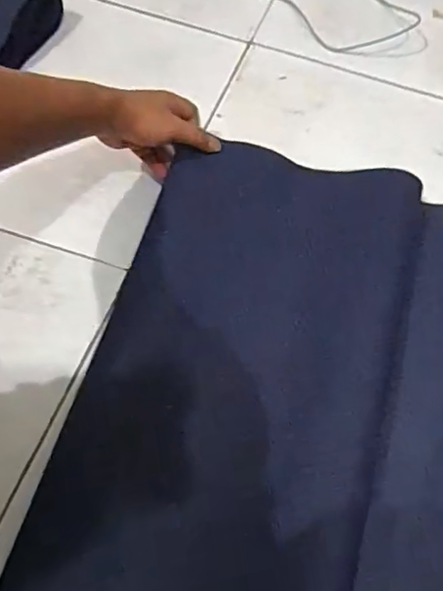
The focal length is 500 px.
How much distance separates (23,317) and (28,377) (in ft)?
0.24

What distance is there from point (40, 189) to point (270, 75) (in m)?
0.35

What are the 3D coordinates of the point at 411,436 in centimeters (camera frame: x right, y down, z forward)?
(19.4, 14.6, 47.8)

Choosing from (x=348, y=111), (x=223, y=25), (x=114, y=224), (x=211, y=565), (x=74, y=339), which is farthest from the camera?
(x=223, y=25)

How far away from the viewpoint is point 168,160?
0.65 meters

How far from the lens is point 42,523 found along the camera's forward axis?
438 millimetres

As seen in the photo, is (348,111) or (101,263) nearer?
(101,263)

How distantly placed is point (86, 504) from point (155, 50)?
0.62m

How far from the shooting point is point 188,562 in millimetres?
423

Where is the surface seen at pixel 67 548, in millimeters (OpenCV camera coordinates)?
(-129, 217, 427)

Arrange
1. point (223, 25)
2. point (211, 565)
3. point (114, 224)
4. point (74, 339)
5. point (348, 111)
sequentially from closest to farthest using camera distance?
point (211, 565), point (74, 339), point (114, 224), point (348, 111), point (223, 25)

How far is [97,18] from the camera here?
0.82m

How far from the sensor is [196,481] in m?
0.45

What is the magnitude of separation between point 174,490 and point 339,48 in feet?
2.12

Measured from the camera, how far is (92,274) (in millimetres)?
601

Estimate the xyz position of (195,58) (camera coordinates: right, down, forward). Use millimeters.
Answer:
(-29, -321, 758)

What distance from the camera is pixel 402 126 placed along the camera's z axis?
0.67 m

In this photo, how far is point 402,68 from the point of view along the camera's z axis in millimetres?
728

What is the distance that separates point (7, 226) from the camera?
64.3 centimetres

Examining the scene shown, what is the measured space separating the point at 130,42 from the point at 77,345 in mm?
473

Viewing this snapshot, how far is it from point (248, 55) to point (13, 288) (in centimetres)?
45.5

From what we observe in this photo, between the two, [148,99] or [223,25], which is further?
[223,25]

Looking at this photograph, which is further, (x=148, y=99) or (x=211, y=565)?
(x=148, y=99)
